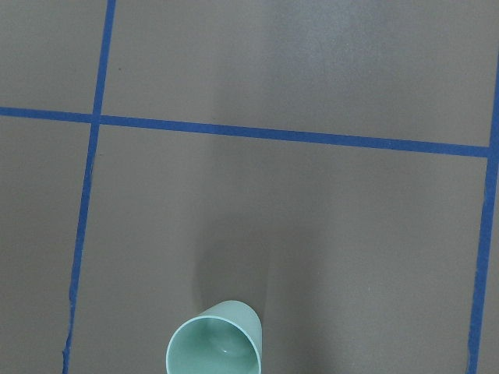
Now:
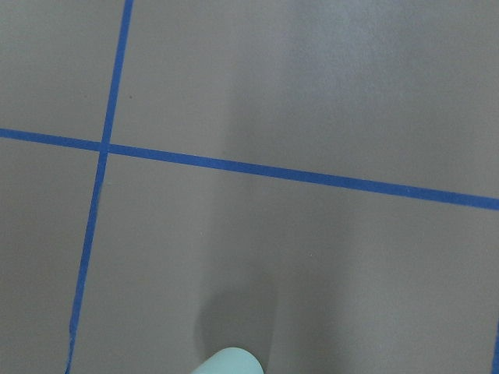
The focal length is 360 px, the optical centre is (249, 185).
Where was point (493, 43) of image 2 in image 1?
out of view
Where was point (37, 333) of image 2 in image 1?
[4, 290]
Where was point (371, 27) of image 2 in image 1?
out of view
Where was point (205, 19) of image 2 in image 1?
out of view
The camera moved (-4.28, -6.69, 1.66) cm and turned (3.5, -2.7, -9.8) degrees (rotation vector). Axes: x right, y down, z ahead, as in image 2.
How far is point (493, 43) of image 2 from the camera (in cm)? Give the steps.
Match in image 1: out of view, so can't triangulate
Estimated depth ≈ 34.1 cm
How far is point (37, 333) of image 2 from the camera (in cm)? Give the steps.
Match in image 1: (4, 290)
Lens distortion: small
With the camera's turn undone = (4, 290) rotated by (-3.5, 2.7, 9.8) degrees = (9, 269)
Shift in y = 269 - 333 = -64 px
Pixels from centre = 269 - 185 = 84 px
Depth = (focal length * move down - pixels from centre * move ahead) / shift = (360 * (-6.69) - 84 * 1.66) / (-64) = (-2408.4 - 139.44) / (-64) = -2547.84 / (-64) = 39.8 cm
